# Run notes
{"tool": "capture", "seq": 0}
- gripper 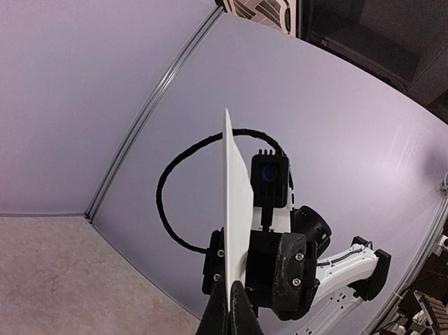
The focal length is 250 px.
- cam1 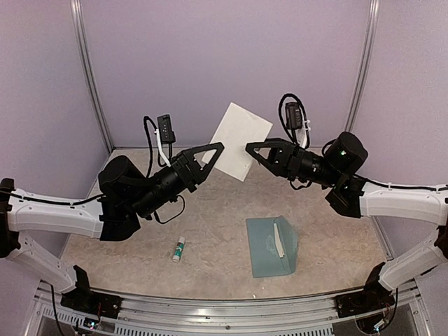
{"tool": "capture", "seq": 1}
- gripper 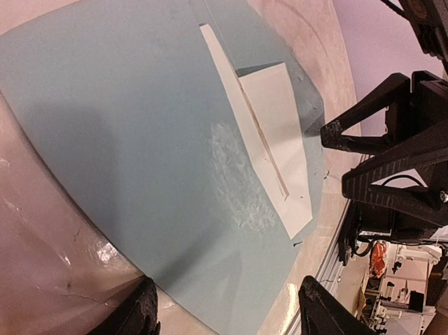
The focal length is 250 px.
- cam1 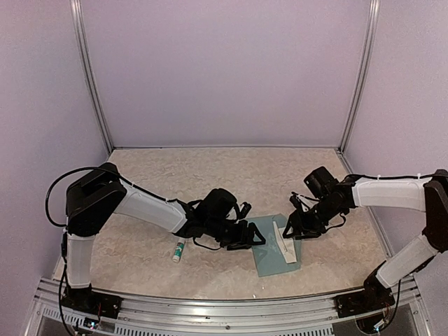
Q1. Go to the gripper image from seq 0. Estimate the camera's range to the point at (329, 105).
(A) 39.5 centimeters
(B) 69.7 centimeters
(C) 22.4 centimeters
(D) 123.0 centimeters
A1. B

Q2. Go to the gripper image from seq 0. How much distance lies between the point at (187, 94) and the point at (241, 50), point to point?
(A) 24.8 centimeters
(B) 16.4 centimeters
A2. A

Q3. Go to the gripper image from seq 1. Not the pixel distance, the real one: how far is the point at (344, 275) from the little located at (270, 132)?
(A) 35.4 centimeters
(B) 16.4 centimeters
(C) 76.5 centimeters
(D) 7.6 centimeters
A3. A

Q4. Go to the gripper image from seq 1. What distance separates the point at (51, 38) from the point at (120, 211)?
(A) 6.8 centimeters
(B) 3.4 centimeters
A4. A

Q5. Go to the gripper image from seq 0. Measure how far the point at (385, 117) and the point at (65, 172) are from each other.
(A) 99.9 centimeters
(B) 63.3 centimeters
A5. A

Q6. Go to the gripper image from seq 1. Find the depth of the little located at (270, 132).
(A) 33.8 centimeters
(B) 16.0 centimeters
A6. B

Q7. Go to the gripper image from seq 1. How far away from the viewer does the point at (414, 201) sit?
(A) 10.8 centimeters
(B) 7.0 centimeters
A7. A

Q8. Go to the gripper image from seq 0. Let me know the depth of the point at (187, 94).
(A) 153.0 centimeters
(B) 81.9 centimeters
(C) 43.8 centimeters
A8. B

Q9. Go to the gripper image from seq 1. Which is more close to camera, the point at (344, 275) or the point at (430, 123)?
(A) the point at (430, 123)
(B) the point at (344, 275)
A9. A

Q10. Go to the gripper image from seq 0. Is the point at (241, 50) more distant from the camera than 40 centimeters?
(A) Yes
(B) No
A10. A

